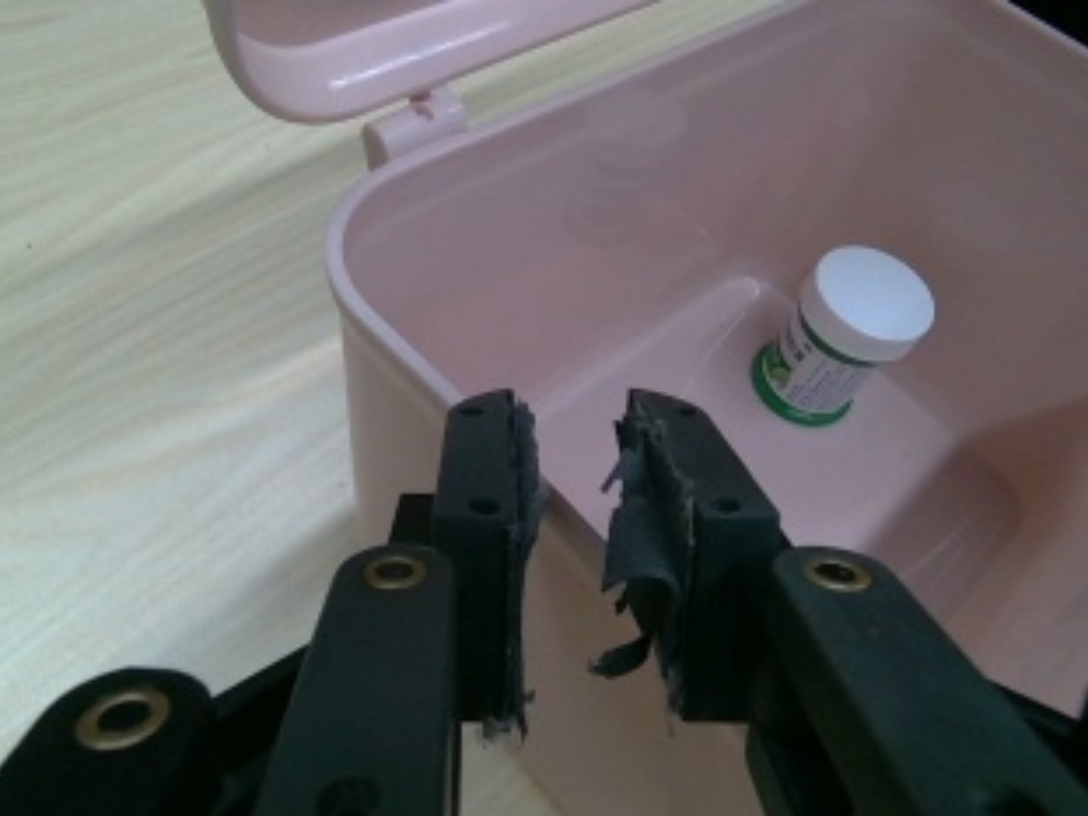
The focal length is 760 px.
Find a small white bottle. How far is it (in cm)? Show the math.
Pixel: (865, 306)
Endpoints: (767, 403), (905, 264)
Span in pixels = sqrt((905 - 767)^2 + (403 - 264)^2) = 196 px
Actual span ≈ 6.5 cm
Distance from the camera = focal length * actual span / span in pixels = 760 * 6.5 / 196 = 25.2 cm
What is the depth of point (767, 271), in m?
0.308
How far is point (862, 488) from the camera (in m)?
0.271
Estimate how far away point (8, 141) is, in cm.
30.2
